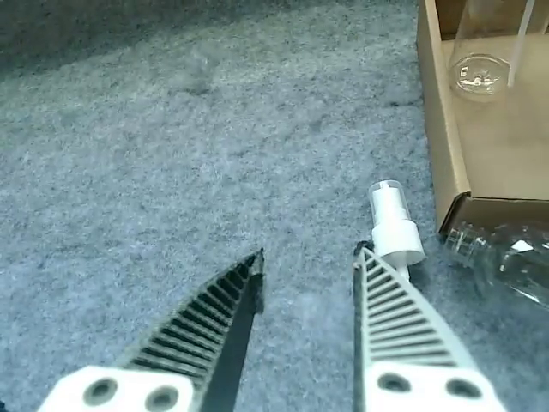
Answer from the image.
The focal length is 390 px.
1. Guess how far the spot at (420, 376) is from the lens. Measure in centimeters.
About 7.3 cm from the camera.
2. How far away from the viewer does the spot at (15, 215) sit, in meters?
It's roughly 0.257 m from the lens.
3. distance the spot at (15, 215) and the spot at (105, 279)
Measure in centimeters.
My estimate is 9.0 cm.
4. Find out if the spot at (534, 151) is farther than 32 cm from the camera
no
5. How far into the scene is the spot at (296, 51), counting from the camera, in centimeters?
Approximately 28.3 cm.
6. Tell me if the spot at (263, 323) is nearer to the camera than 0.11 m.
no
